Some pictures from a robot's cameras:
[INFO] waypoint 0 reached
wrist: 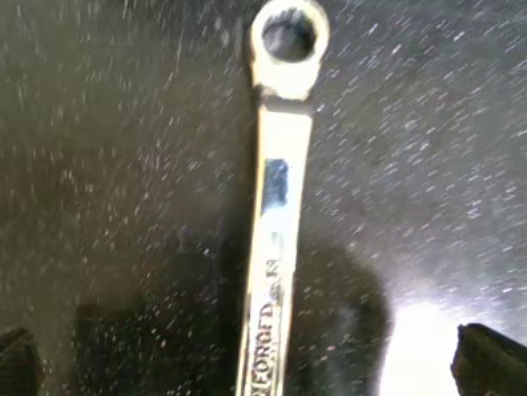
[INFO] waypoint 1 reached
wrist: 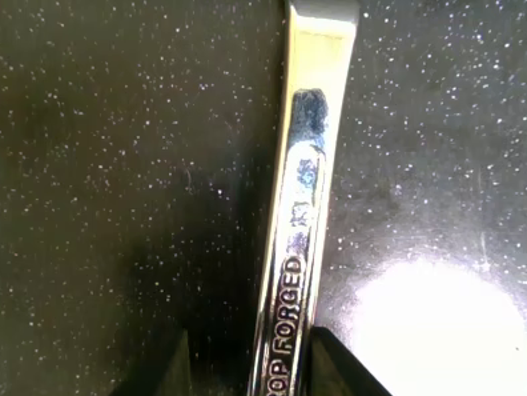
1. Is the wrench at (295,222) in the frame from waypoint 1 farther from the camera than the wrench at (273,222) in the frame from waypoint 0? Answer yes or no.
No.
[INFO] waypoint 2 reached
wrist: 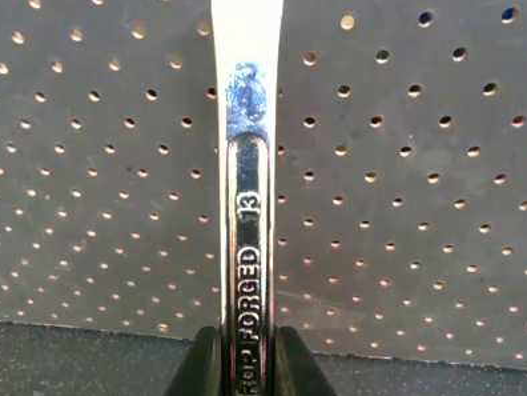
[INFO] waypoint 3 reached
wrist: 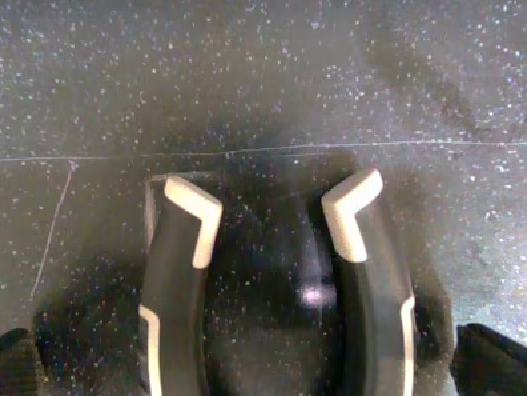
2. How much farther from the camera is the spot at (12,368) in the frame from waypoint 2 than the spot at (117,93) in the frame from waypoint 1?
178 millimeters.
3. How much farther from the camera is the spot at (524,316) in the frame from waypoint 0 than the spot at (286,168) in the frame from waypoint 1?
34 millimeters.
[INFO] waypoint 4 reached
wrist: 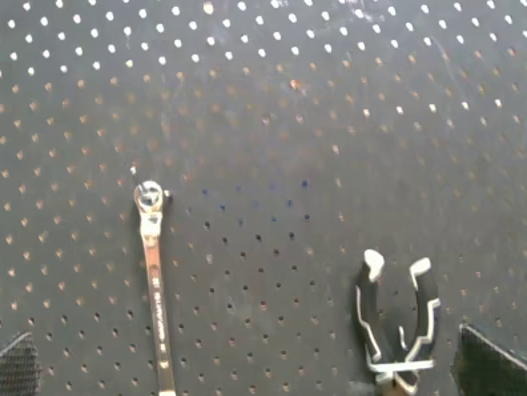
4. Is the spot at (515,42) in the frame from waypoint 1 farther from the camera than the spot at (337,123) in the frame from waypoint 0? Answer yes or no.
No.
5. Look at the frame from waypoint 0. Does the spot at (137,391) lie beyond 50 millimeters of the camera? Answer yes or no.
Yes.
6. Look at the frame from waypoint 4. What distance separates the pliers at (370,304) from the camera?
329 millimeters.
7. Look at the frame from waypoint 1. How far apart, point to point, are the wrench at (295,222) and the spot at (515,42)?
66 millimeters.
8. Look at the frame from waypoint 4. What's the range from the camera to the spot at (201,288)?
334 millimeters.
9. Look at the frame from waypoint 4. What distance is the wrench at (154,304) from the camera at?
326 millimeters.
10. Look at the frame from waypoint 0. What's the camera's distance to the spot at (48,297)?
117 millimeters.
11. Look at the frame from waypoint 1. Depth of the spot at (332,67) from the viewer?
94 millimeters.
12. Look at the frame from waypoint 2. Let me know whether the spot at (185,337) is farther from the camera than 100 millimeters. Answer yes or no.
Yes.
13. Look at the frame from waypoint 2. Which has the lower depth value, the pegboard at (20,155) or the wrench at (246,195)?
The wrench.
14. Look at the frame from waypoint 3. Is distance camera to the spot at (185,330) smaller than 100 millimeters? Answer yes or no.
Yes.
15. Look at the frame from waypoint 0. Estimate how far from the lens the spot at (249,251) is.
122 millimeters.
